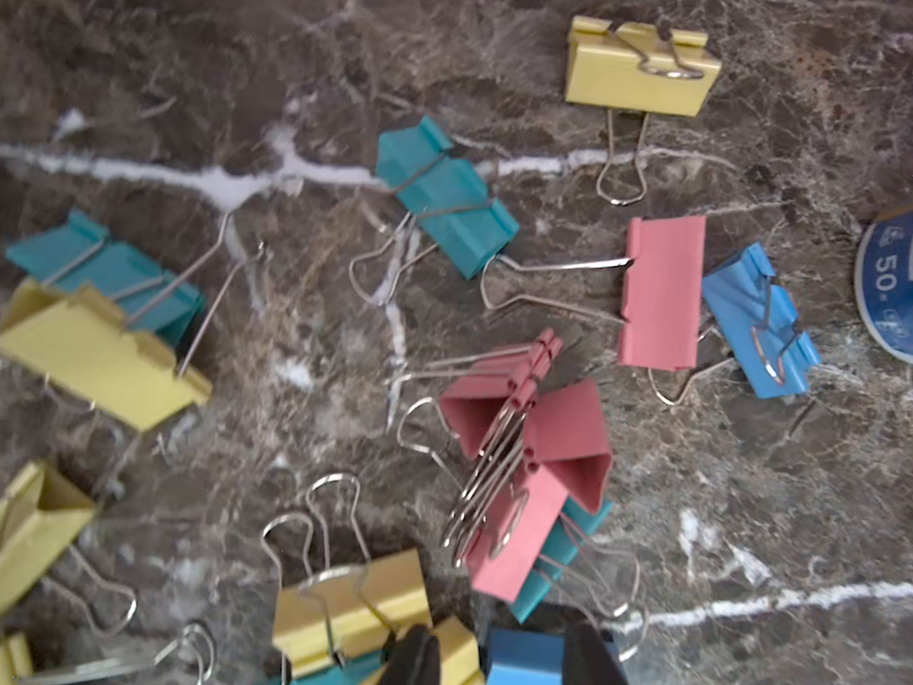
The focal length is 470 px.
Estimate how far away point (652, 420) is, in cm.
18.7
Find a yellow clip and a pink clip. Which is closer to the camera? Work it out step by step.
Yellow clip: pixel (61, 334), depth ≈ 12.9 cm
Pink clip: pixel (660, 334), depth ≈ 16.9 cm
Comparison: 12.9 < 16.9
Closer: yellow clip
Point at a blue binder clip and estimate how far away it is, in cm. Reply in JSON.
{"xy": [70, 255], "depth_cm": 15.8}
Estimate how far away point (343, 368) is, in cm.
17.8
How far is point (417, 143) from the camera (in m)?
0.164
